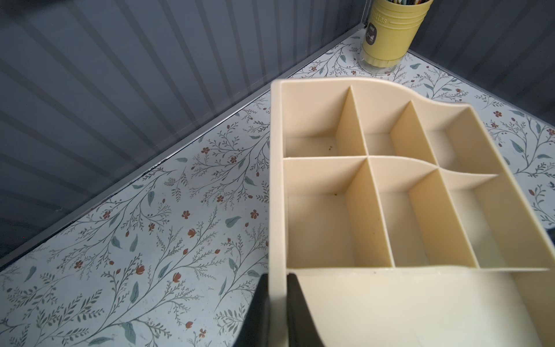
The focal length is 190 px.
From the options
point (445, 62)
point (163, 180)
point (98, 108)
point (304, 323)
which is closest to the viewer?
point (304, 323)

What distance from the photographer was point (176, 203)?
40.9 cm

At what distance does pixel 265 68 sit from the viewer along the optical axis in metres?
0.53

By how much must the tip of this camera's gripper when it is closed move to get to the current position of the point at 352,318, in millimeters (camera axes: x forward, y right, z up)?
(21, 45, -31)

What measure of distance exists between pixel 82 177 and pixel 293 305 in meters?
0.54

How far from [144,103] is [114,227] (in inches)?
9.61

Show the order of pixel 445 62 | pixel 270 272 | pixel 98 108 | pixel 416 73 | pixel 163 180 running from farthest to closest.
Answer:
1. pixel 445 62
2. pixel 416 73
3. pixel 163 180
4. pixel 98 108
5. pixel 270 272

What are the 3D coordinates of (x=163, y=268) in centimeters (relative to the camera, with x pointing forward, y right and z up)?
(35.6, -20.8, -16.4)

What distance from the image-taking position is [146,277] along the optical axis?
352mm

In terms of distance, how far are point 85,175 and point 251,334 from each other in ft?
1.75

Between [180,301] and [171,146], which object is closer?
[180,301]

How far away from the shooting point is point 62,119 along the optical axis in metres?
0.33

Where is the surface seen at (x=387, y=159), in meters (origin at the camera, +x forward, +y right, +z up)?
(0.136, 0.077, 0.009)

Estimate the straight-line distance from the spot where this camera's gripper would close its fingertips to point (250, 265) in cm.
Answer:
27.8

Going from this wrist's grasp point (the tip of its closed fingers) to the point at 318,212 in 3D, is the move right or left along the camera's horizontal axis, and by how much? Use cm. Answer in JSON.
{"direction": "right", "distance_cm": 3.4}

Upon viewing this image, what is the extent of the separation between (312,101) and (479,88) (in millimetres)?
593

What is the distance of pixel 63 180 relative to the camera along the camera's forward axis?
391mm

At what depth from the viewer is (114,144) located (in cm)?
40.9

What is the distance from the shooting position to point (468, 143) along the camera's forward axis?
0.555 feet

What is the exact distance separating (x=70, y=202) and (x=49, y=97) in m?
0.24

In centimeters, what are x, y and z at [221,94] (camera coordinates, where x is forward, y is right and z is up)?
(49.6, -14.3, 18.7)

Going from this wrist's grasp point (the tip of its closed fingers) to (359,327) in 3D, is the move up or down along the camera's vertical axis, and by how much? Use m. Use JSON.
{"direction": "down", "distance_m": 0.035}

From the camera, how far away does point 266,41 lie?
0.48m

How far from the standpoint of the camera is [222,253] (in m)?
0.36

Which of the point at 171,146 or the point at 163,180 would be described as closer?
the point at 163,180

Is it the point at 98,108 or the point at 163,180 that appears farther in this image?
the point at 163,180

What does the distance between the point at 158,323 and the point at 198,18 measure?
1.647 feet
